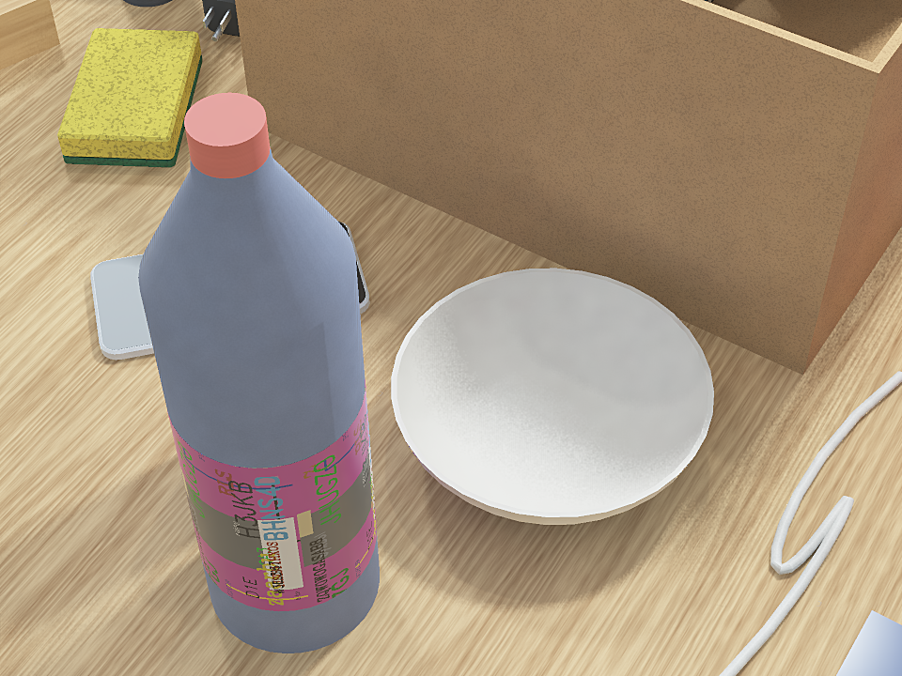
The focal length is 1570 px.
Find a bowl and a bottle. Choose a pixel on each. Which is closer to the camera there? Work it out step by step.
Bowl: pixel (552, 395), depth ~ 88.5 cm
Bottle: pixel (264, 386), depth ~ 62.6 cm
Compare the depths: 62.6 < 88.5
Closer to the camera: bottle
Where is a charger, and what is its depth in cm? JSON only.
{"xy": [221, 18], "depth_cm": 109.6}
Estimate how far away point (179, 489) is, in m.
0.849
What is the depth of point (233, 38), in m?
1.107
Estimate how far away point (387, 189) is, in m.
1.003
